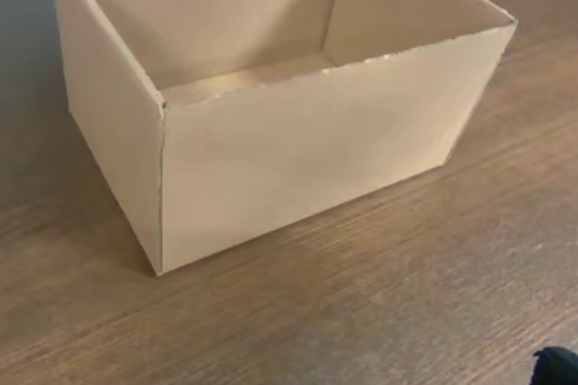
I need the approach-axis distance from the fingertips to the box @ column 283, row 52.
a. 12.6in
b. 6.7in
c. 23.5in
a. 12.6in
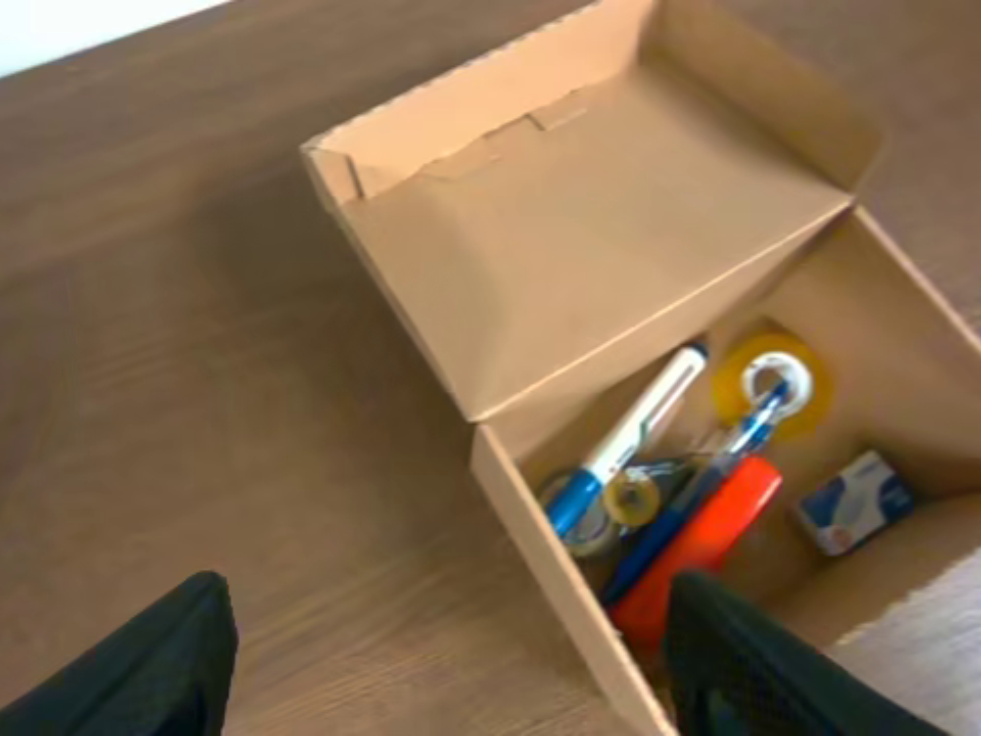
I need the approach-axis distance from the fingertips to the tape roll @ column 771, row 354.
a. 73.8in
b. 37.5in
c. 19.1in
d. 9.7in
d. 9.7in
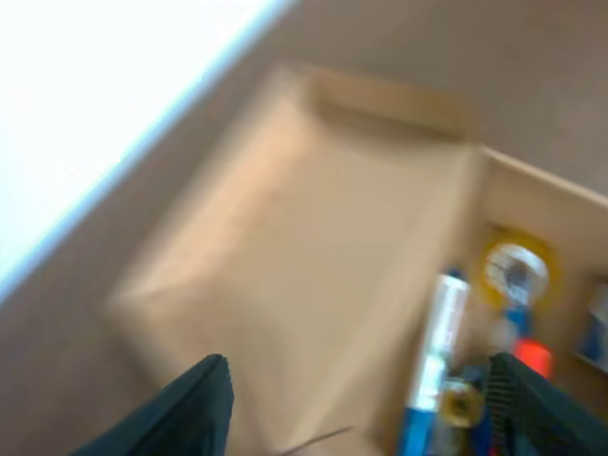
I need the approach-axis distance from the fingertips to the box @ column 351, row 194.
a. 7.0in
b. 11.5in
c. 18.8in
a. 7.0in
